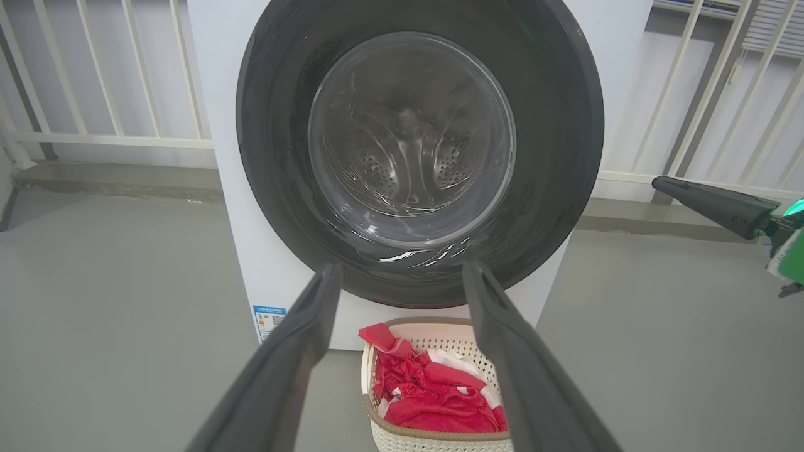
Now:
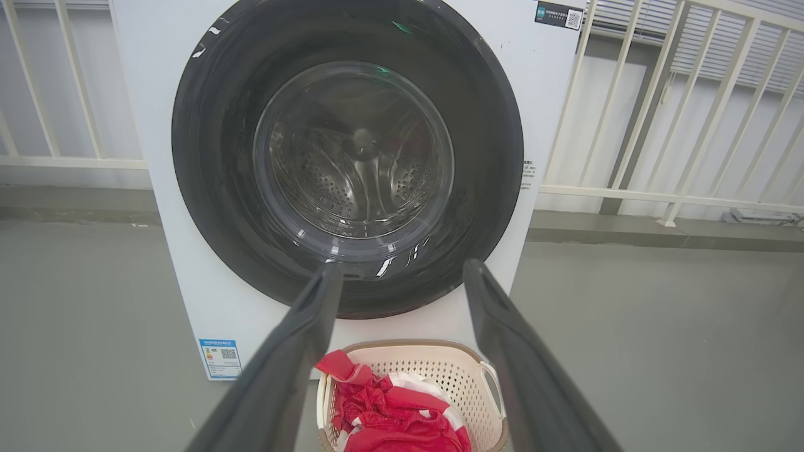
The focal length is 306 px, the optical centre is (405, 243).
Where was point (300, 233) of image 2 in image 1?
[347, 212]
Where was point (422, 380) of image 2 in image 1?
[460, 359]
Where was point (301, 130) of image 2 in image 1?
[353, 110]
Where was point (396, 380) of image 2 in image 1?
[434, 356]
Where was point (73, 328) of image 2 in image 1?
[140, 292]
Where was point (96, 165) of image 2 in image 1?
[156, 144]
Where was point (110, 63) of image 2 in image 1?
[168, 46]
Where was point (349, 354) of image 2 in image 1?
[391, 328]
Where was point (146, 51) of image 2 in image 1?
[213, 33]
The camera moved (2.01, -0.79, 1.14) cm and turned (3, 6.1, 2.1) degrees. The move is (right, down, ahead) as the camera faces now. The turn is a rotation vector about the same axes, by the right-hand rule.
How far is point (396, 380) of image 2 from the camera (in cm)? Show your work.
Match in image 1: (434, 356)
Lens distortion: small
Without the rotation = (434, 356) rotated by (-3, -6.1, -2.1) degrees = (406, 373)
Parallax in x = 406 - 396 = 10 px
Pixels from centre = 406 - 405 = 1 px
Depth = (focal length * move right - pixels from centre * move ahead) / parallax = (306 * 2.01 - 1 * 1.14) / 10 = (615.06 - 1.14) / 10 = 613.92 / 10 = 61.4 cm
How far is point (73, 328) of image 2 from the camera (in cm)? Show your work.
Match in image 1: (140, 292)
Lens distortion: too large to triangulate
Depth by eye ~ 73.7 cm
